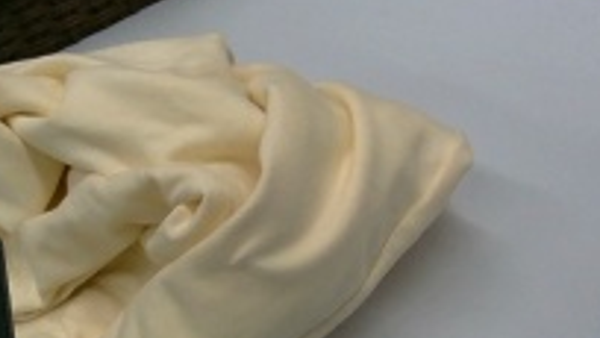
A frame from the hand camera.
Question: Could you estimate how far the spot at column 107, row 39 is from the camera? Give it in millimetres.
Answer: Around 460 mm.

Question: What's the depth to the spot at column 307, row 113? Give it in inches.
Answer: Around 8.4 in.

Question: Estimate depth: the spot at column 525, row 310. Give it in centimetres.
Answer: Around 23.4 cm.

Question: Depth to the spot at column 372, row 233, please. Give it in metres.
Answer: Around 0.209 m.

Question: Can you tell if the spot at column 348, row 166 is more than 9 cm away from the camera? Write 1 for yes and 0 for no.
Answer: 1

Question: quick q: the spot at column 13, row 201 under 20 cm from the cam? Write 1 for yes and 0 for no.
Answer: 0

